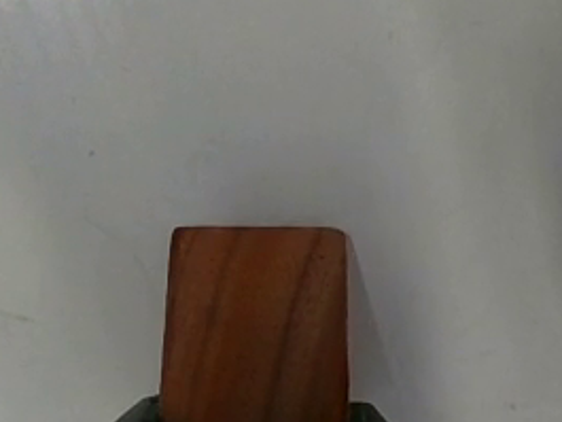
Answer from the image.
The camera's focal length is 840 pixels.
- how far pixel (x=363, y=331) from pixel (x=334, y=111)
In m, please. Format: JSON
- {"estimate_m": 0.040}
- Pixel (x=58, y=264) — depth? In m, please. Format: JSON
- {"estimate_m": 0.146}
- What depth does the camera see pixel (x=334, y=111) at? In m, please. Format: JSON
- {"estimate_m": 0.138}
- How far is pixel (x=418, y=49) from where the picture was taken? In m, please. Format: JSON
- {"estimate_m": 0.135}
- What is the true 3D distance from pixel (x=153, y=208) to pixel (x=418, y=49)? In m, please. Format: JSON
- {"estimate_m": 0.051}
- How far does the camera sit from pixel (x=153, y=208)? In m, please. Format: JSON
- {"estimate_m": 0.143}
